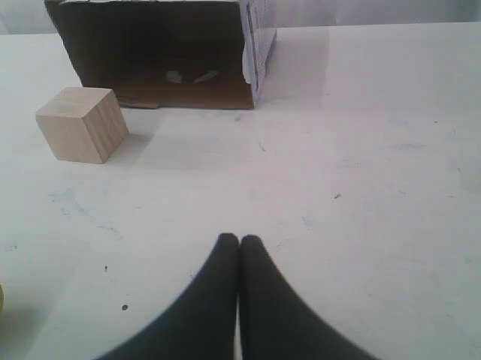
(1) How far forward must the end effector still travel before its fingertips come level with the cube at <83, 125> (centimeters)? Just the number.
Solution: 27.1
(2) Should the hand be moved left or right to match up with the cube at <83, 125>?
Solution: left
